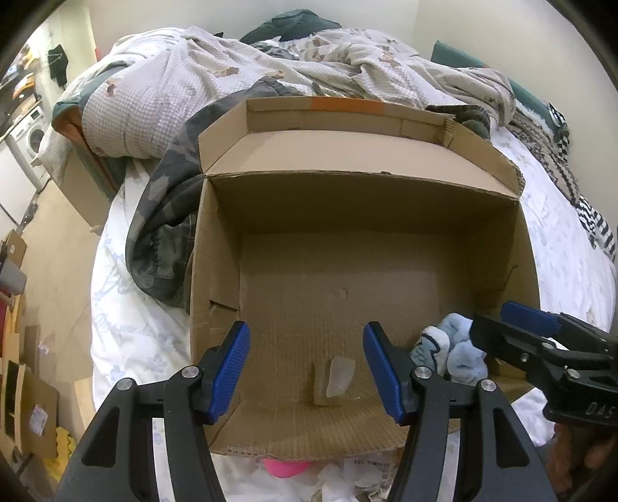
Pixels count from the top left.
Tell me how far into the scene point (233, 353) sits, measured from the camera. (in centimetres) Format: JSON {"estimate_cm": 9.0}
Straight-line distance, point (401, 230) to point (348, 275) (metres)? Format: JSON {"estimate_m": 0.078}
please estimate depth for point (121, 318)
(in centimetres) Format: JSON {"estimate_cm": 22.1}
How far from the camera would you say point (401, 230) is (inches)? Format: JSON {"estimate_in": 9.6}
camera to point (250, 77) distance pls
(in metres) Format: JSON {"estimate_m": 0.337}
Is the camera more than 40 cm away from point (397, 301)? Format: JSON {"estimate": false}
